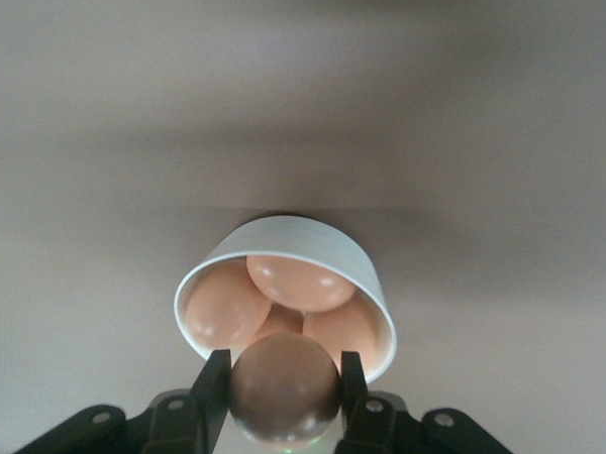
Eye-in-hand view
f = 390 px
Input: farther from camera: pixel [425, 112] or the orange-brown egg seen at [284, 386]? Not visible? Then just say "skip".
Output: Pixel [425, 112]
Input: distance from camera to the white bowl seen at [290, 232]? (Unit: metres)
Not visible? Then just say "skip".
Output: 0.192 m
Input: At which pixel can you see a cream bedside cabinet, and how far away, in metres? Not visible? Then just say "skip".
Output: skip
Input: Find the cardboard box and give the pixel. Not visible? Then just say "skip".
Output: skip
